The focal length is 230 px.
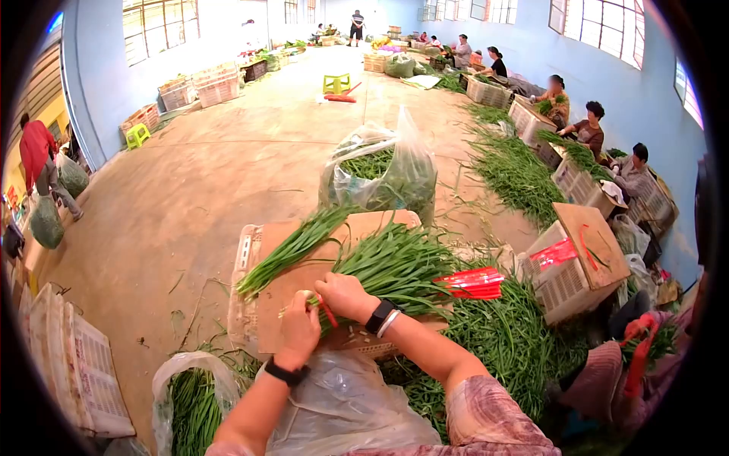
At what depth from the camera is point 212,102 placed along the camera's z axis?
2255 mm

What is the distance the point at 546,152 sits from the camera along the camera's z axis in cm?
184.9

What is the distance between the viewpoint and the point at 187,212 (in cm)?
109.6

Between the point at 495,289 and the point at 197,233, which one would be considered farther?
the point at 197,233

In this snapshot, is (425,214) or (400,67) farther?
(400,67)

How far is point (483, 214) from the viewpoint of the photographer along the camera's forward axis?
1.271 m

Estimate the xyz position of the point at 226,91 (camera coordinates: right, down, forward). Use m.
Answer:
(-1.691, -1.575, 2.337)

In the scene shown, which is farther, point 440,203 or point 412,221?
point 440,203

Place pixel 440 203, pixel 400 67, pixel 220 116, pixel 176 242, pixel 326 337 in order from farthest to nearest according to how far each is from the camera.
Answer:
1. pixel 400 67
2. pixel 220 116
3. pixel 440 203
4. pixel 176 242
5. pixel 326 337

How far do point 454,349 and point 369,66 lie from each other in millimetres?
4146

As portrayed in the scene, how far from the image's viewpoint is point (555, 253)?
0.679 m

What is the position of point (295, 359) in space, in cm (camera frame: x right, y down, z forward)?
(-10.2, 23.5, 31.6)

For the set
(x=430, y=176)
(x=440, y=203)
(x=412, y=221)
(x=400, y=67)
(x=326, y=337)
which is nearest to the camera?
(x=326, y=337)

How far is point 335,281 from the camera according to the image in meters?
0.411

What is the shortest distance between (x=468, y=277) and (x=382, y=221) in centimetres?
29.3

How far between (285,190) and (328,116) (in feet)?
3.457

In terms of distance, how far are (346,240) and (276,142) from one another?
1.389 m

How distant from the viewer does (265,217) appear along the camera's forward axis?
1.164 metres

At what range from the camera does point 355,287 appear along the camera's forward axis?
0.400m

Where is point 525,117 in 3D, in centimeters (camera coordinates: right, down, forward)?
(189.1, -110.4, 197.7)

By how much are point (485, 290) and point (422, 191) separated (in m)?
0.443

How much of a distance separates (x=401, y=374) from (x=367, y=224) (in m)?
0.524

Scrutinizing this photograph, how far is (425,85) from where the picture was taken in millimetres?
3040
